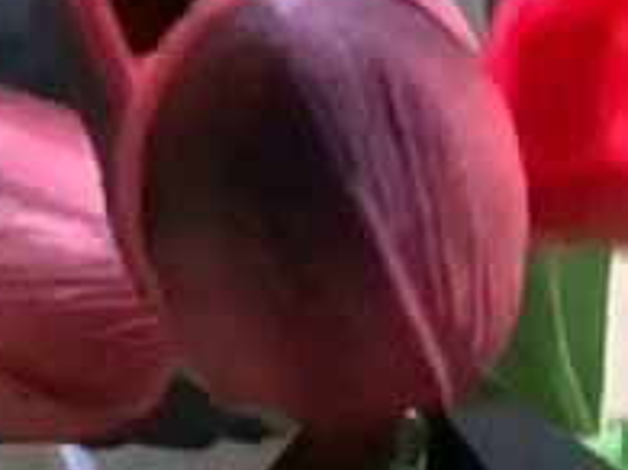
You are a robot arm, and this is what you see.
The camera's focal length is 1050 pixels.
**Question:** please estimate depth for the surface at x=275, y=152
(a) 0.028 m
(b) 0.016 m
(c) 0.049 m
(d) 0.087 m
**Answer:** d

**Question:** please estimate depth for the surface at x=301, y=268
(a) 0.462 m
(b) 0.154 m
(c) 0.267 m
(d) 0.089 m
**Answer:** d

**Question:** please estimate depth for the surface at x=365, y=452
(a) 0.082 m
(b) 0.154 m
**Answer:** a

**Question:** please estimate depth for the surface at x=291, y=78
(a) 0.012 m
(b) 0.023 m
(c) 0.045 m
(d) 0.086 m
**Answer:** d

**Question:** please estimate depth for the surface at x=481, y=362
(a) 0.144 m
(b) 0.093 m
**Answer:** b

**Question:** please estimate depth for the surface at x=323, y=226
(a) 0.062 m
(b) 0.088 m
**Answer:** b

